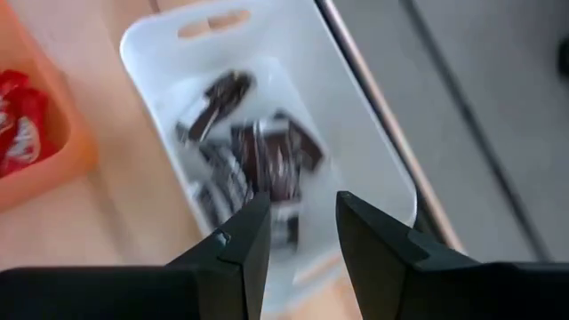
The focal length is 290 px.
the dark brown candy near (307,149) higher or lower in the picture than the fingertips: Higher.
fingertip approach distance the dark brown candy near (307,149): 14cm.
